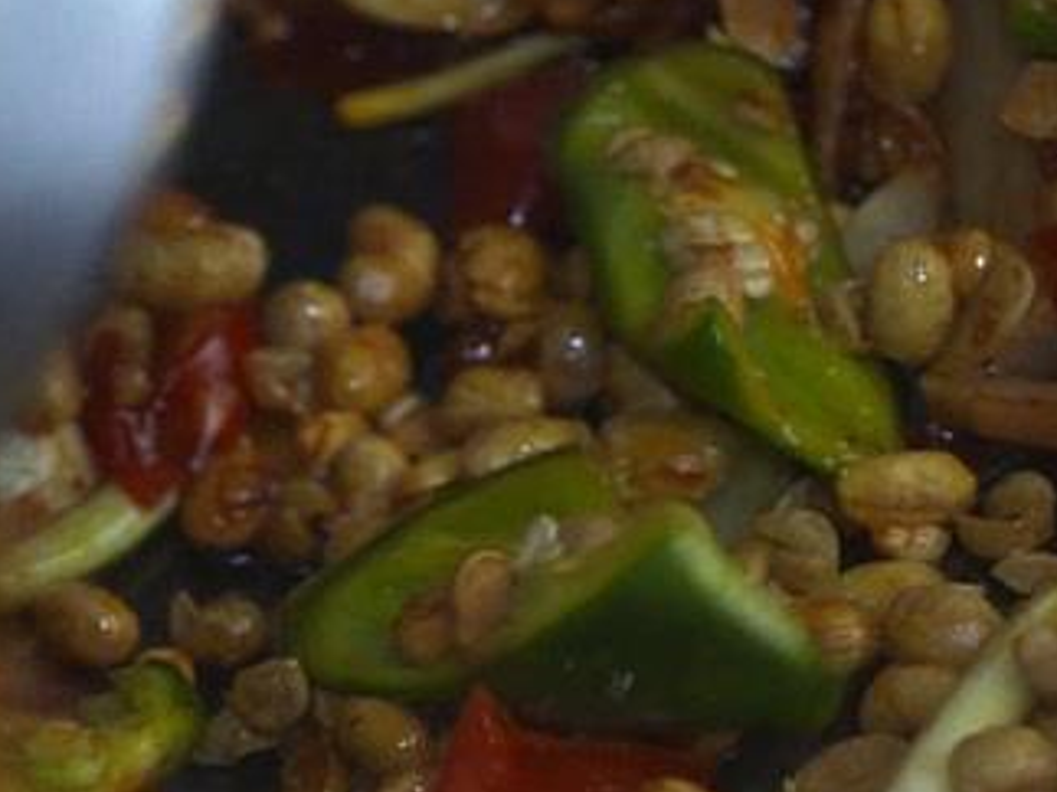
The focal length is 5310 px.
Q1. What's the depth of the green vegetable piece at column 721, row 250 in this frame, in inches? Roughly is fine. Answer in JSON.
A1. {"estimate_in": 17}

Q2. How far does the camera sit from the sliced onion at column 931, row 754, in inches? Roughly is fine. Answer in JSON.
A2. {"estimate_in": 16}

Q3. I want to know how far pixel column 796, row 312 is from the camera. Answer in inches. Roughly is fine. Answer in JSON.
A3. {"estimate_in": 17}

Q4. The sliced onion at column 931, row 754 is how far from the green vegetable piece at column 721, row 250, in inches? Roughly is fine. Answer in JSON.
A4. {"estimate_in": 2}

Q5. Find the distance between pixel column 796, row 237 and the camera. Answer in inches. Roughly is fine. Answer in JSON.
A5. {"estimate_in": 17}

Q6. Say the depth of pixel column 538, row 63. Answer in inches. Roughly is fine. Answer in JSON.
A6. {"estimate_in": 18}

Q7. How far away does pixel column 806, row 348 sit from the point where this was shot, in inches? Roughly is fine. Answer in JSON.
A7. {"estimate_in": 17}

